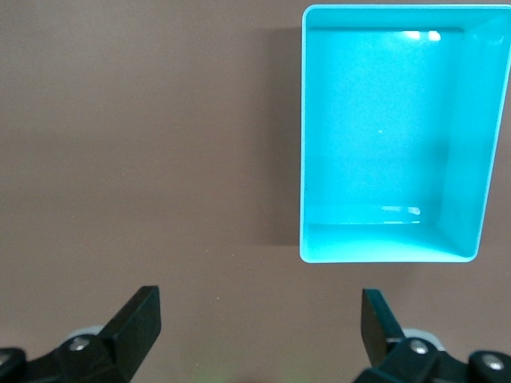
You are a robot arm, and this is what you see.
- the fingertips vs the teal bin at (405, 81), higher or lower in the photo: lower
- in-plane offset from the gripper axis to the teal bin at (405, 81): right 7.4 inches, up 5.9 inches
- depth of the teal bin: 19.7 inches
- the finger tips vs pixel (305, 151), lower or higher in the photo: lower
